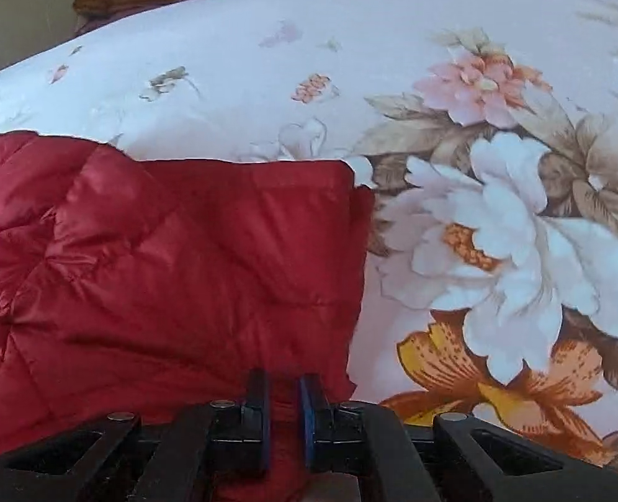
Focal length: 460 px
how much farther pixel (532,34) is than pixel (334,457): 215 mm
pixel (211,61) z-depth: 369 mm
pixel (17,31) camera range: 1077 mm
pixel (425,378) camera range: 166 mm
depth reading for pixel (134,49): 421 mm
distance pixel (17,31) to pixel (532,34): 1376 mm
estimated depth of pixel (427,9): 366 mm
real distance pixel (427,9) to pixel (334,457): 390 mm
